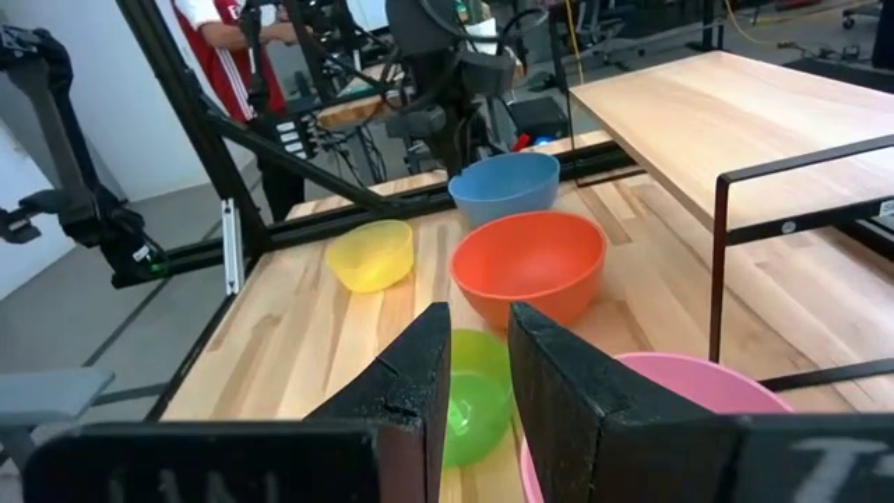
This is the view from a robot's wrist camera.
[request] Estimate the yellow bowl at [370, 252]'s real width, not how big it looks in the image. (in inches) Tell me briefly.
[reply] Edge to edge, the yellow bowl at [370, 252] spans 4.2 inches.
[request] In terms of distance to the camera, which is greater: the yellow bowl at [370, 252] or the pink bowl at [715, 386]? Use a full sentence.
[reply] Of the yellow bowl at [370, 252] and the pink bowl at [715, 386], the one sitting further away is the yellow bowl.
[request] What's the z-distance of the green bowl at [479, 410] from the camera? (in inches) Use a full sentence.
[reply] The green bowl at [479, 410] has a depth from the camera of 15.0 inches.
